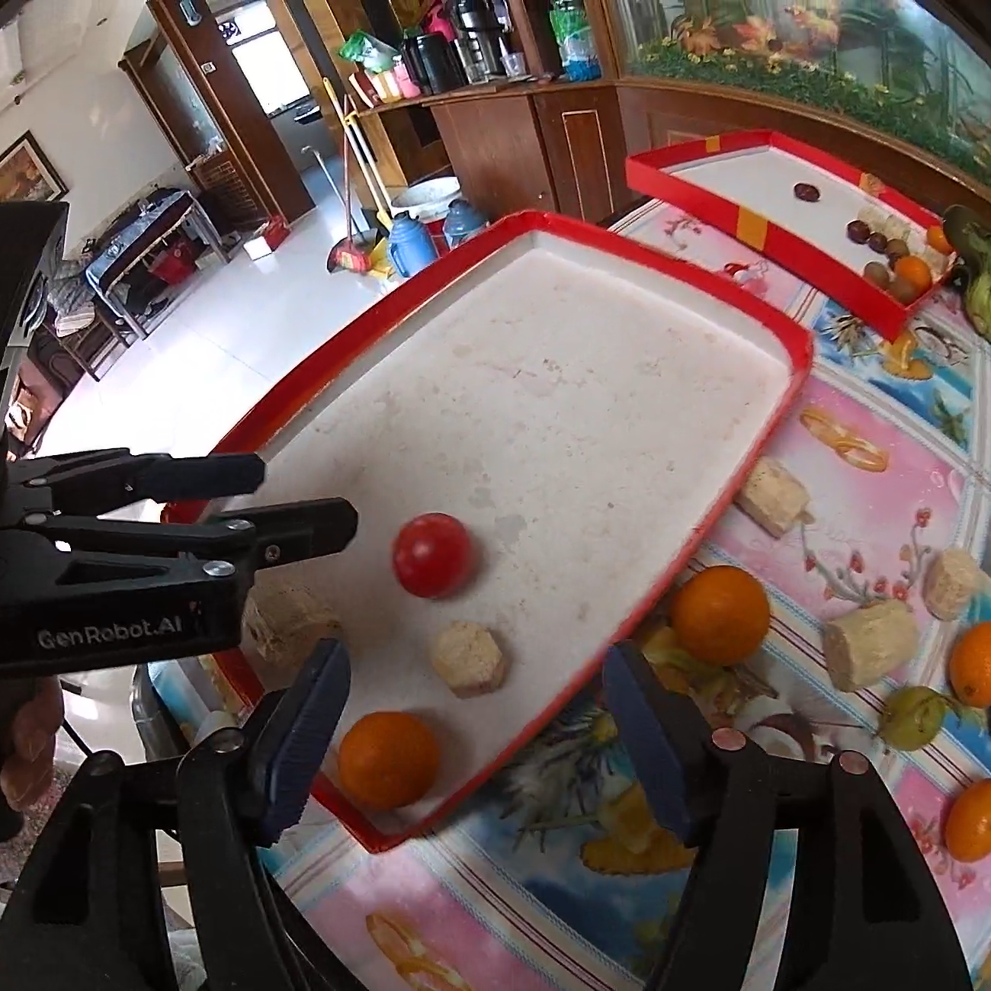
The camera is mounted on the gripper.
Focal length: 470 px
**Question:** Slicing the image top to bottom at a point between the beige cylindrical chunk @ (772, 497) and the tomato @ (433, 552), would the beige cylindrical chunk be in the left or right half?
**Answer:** right

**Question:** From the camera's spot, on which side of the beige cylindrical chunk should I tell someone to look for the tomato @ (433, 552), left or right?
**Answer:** left

